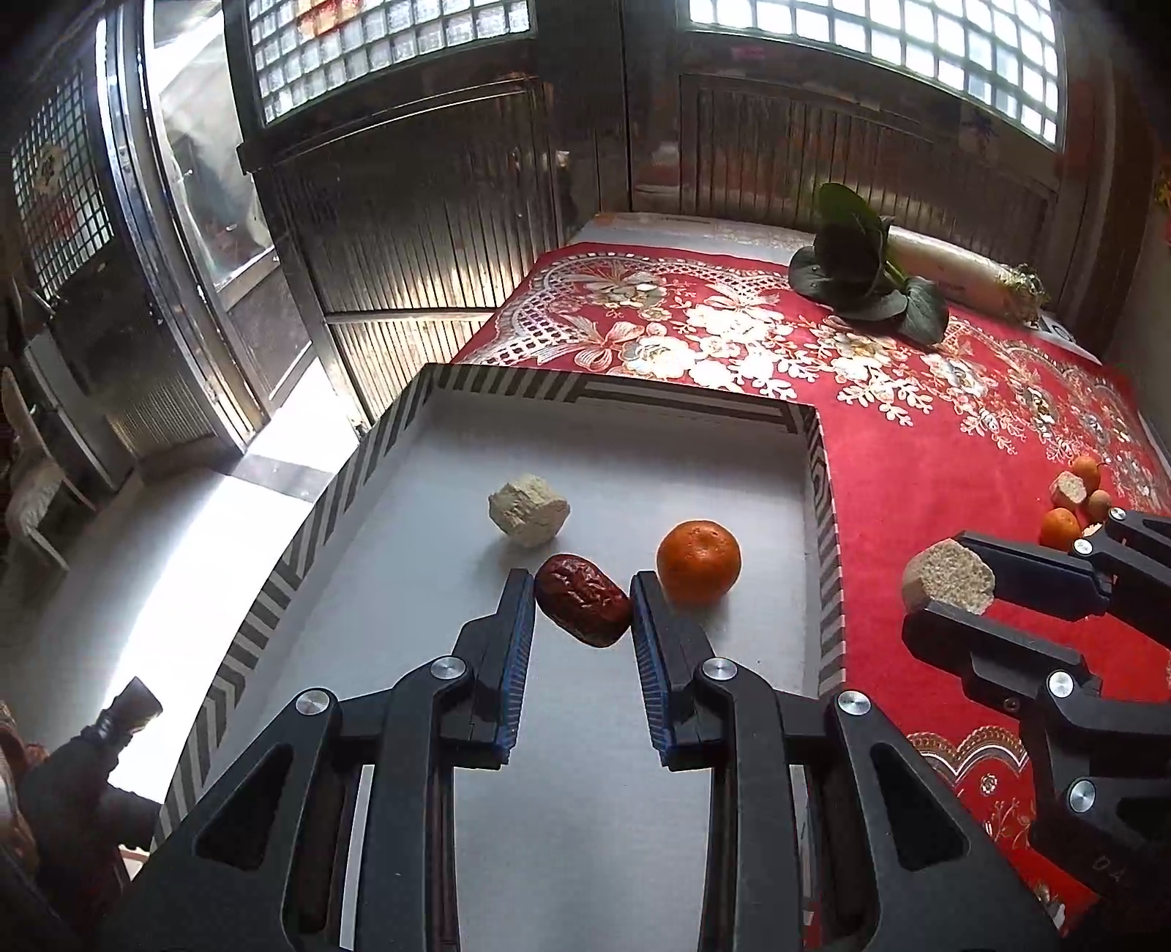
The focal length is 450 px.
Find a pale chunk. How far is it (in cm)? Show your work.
Position in the image: (526, 507)
Endpoints: (504, 485), (554, 535)
Apparent size = √((554 − 504)² + (535 − 485)²) = 71 px
Actual size ≈ 3.2 cm
Distance = focal length × actual size / apparent size = 450 × 3.2 / 71 = 20.3 cm
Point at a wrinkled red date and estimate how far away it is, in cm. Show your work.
Position in the image: (575, 593)
Endpoints: (542, 564), (621, 635)
Apparent size = √((621 − 542)² + (635 − 564)²) = 106 px
Actual size ≈ 2.7 cm
Distance = focal length × actual size / apparent size = 450 × 2.7 / 106 = 11.5 cm
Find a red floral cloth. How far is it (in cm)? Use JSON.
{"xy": [957, 438], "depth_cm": 23.3}
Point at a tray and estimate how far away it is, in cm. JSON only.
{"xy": [583, 844], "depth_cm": 11.8}
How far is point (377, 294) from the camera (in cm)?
84.9
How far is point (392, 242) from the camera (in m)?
0.74
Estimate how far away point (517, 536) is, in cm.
19.0
